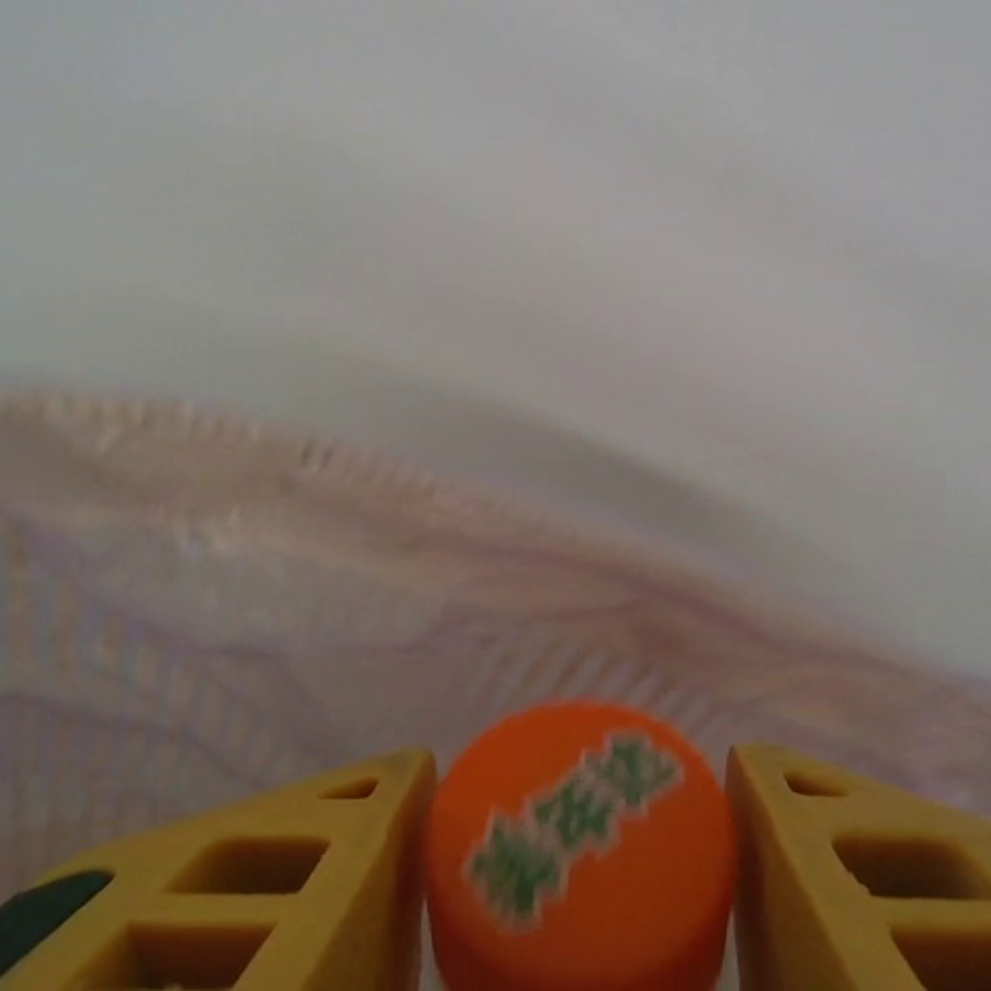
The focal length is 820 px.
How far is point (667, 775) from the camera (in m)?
0.080
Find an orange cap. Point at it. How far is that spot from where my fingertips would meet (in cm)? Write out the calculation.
Where the fingertips would meet: at (583, 783), depth: about 9.4 cm
Orange cap: at (579, 830), depth: about 7.5 cm
Ahead = object depth - fingertip depth = 7.5 - 9.4 = -1.9 cm
Right of the fingertips: about -0.1 cm
Down from the fingertips: about -0.3 cm
Total distance = sqrt(ahead^2 + right^2 + down^2) = sqrt((-1.9)^2 + (-0.1)^2 + (-0.3)^2) = 1.9 cm
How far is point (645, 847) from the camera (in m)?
0.075
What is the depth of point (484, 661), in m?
0.136
